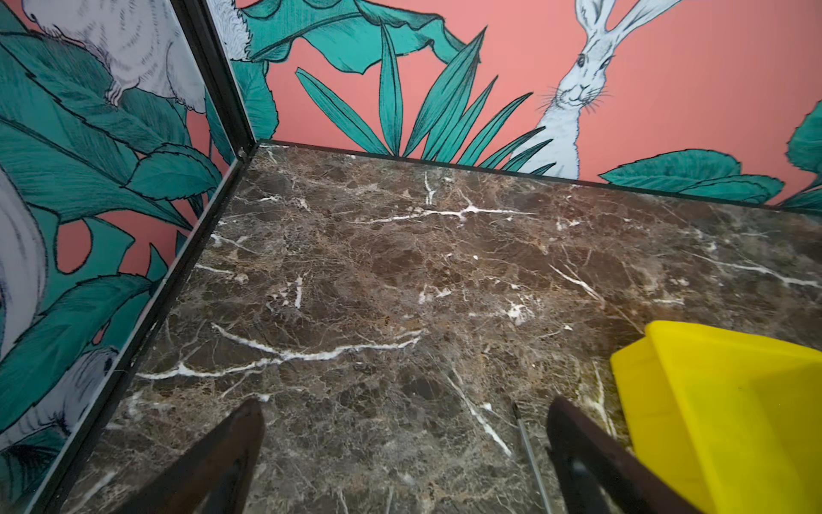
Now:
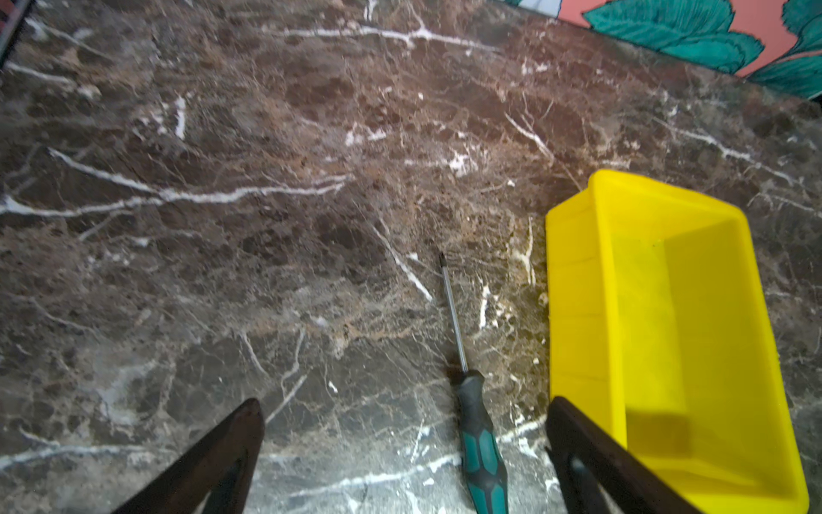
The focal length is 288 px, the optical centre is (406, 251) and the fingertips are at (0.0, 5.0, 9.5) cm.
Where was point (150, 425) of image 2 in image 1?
out of view
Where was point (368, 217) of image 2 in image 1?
[442, 368]
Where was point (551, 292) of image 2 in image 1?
[636, 447]
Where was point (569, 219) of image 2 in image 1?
[635, 367]
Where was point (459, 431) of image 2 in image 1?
out of view
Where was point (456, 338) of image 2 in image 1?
[543, 502]
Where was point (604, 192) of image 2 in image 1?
[664, 342]
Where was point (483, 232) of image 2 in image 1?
[551, 379]
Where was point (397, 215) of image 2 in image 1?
[468, 365]
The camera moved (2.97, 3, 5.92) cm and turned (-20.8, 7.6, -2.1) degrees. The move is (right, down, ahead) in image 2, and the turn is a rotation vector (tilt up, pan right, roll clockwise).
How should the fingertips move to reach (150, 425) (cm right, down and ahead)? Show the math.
In image 1: out of view, so can't triangulate
Estimated depth ≈ 19.8 cm
Right of the camera ≈ -17.6 cm
Down from the camera ≈ 11.3 cm
From the fingertips = (right, down, depth) − fingertips = (-17.6, 11.3, 19.8) − (0.0, 5.0, 9.5) = (-17.6, 6.3, 10.3) cm
Between the fingers? no
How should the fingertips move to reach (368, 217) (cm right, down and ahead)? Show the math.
In image 1: (442, 368)
Lens distortion: small, but non-square pixels can throw off triangulation
Estimated depth ≈ 27.1 cm
Right of the camera ≈ -3.5 cm
Down from the camera ≈ -2.9 cm
From the fingertips = (right, down, depth) − fingertips = (-3.5, -2.9, 27.1) − (0.0, 5.0, 9.5) = (-3.5, -7.9, 17.6) cm
Between the fingers? no
